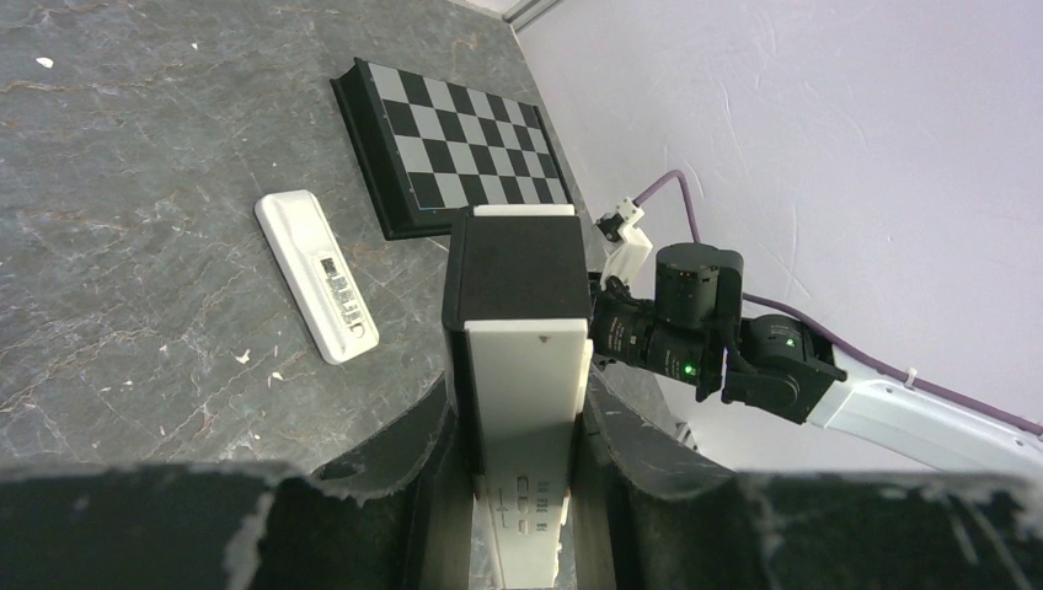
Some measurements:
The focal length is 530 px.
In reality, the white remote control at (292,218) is 4.3 cm wide.
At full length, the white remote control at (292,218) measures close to 13.0 cm.
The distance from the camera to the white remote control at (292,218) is 38.2 cm.
